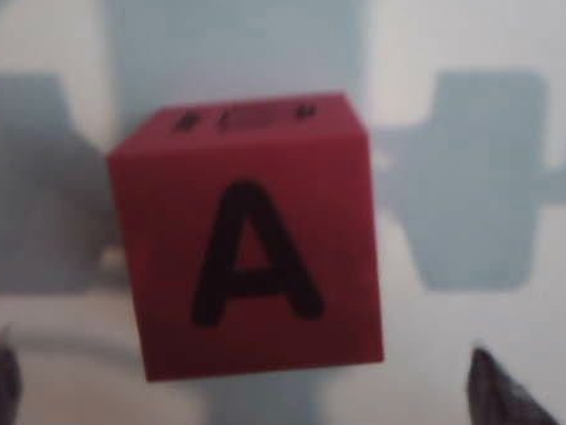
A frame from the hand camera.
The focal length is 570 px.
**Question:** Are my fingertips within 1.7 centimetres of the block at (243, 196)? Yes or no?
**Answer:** No.

